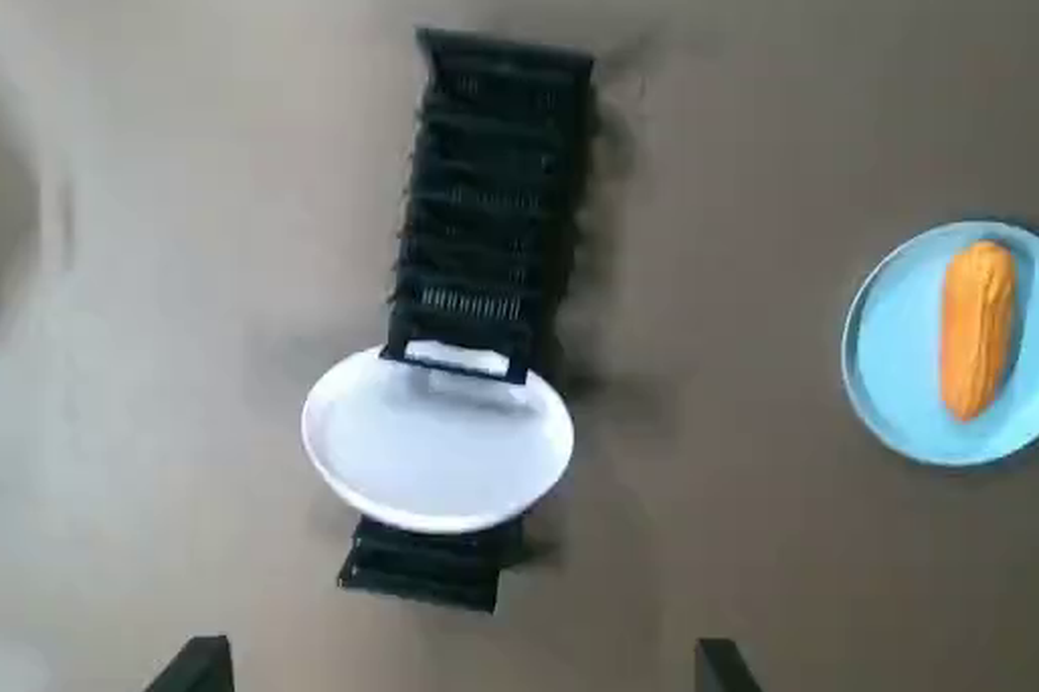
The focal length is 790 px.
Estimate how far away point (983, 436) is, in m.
0.607
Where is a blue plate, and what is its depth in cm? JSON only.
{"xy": [894, 322], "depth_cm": 59.7}
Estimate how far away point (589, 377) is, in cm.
61.8
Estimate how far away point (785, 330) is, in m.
0.606
